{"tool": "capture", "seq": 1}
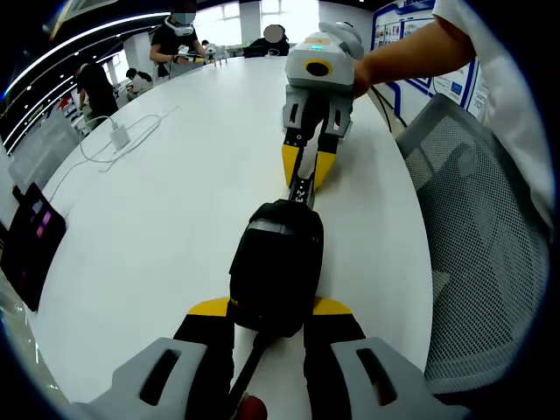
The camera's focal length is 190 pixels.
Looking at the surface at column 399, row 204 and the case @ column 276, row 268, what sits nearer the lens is the case @ column 276, row 268.
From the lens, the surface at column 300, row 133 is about 201 millimeters away.
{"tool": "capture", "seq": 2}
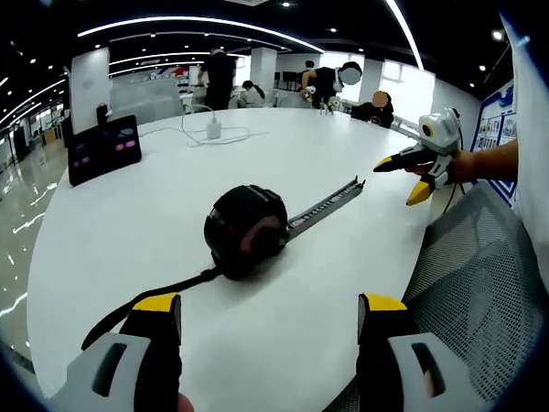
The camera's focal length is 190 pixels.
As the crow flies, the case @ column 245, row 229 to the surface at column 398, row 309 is 127 millimeters.
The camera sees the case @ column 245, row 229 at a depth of 158 millimeters.
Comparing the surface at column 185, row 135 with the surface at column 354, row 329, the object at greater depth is the surface at column 185, row 135.
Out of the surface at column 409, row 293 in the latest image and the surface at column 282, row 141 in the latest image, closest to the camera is the surface at column 409, row 293 in the latest image.
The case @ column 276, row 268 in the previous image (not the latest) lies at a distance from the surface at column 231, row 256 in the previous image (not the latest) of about 106 millimeters.
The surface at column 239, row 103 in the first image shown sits 409 millimeters from the camera.
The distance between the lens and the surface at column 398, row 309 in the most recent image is 79 millimeters.
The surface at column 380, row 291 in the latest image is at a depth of 191 millimeters.
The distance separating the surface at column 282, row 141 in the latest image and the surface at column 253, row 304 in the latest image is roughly 543 millimeters.
